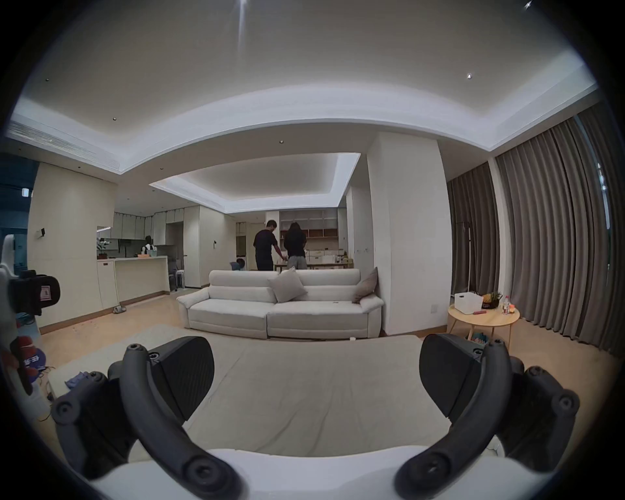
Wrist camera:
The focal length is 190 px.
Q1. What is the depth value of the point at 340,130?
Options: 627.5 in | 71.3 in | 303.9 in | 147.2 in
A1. 71.3 in

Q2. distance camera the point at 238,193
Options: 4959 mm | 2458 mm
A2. 4959 mm

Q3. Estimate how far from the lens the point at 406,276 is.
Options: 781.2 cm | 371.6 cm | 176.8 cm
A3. 176.8 cm

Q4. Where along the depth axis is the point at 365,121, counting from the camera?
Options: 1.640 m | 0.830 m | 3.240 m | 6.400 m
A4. 1.640 m

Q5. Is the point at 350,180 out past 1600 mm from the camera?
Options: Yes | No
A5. Yes

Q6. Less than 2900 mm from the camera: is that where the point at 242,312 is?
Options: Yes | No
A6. Yes

